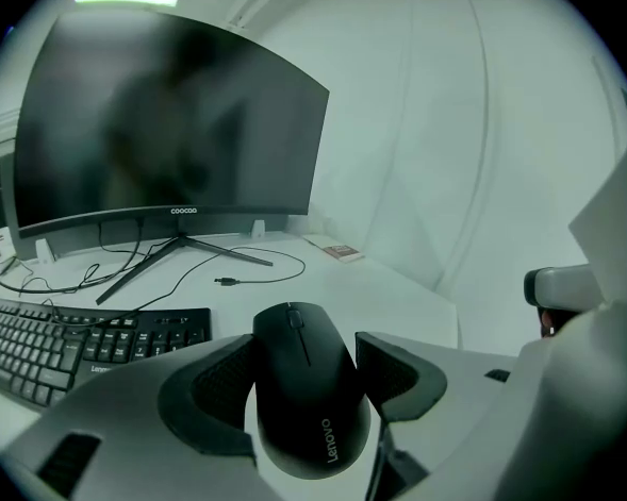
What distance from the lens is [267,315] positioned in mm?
113

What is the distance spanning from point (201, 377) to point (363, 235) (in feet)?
1.95

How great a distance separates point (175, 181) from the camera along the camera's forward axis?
0.19m

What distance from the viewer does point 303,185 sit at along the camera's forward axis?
393 mm

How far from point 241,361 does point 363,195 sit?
0.60 meters

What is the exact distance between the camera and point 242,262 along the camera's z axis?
0.32m

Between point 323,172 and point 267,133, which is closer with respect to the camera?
point 267,133

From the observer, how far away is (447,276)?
40.5cm

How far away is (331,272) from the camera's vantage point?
388mm

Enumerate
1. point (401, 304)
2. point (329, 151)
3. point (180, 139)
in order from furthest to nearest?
point (329, 151) → point (401, 304) → point (180, 139)

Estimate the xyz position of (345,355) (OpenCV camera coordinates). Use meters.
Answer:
(0.022, 0.071, 0.096)

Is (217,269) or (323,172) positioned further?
(323,172)

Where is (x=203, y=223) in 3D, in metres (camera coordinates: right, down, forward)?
(-0.265, -0.068, 0.340)

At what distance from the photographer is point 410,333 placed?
9.73 inches

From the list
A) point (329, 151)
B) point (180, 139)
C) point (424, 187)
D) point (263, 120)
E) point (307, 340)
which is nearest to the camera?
point (307, 340)

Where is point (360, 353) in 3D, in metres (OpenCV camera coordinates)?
(0.033, 0.070, 0.096)

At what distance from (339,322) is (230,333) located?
0.16 metres

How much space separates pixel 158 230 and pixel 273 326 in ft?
1.17

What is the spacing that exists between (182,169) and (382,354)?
322mm

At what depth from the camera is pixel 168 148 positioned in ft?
0.53

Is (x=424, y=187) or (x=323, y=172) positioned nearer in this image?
(x=424, y=187)

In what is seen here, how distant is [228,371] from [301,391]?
0.133 ft

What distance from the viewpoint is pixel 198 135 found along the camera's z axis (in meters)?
0.19
